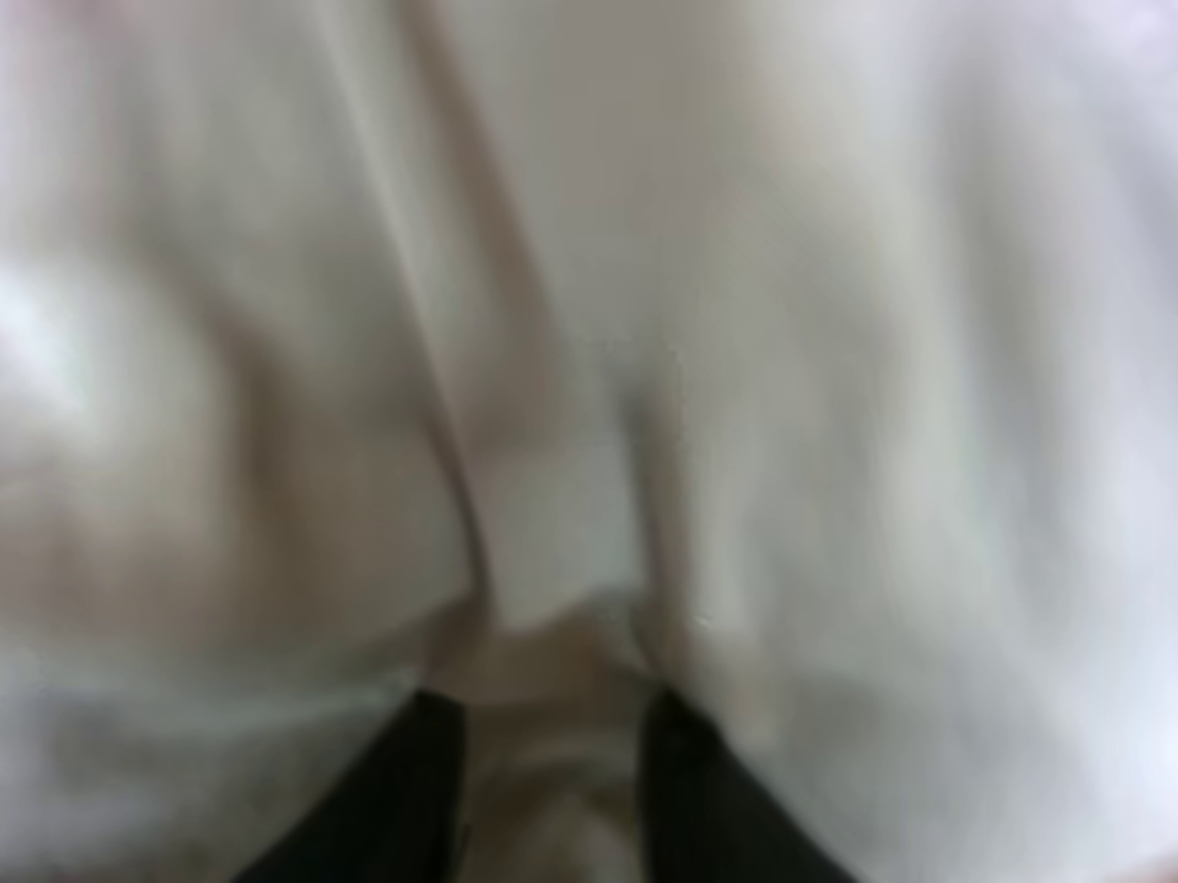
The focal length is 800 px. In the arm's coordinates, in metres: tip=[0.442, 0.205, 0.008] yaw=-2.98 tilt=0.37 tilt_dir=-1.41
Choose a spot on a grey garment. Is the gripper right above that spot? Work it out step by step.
Grey garment: pixel (541, 354)
Going straight down, the gripper lands at: (550, 707)
Gap right in the picture ≈ -0.001 m
Gap up in the picture ≈ 0.045 m
Picture right, in the arm's axes = (cos(yaw), sin(yaw)) = (cos(-2.98), sin(-2.98)) = (-0.987, -0.161)
Picture up, in the arm's axes = (-sin(yaw), cos(yaw)) = (0.161, -0.987)
Move = gap right * picture right + gap up * picture up = -0.001 * (-0.987, -0.161) + 0.045 * (0.161, -0.987) = (0.008, -0.044) m
New position = tip + move = (0.442, 0.205) + (0.008, -0.044) = (0.450, 0.161) m
Length of the move = sqrt(0.008^2 + (-0.044)^2) = 0.045 m
Lined up (within 0.02 m)? 0.045 >= 0.02, so no
